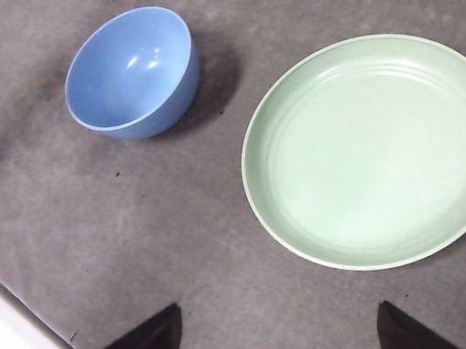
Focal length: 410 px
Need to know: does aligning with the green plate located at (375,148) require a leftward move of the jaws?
nope
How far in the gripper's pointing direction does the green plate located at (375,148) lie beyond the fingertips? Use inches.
9.2
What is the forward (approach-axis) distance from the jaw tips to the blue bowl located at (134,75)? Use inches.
14.2
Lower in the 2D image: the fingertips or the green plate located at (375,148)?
the fingertips
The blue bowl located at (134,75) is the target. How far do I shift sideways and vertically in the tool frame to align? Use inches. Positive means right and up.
[-6.0, 2.1]
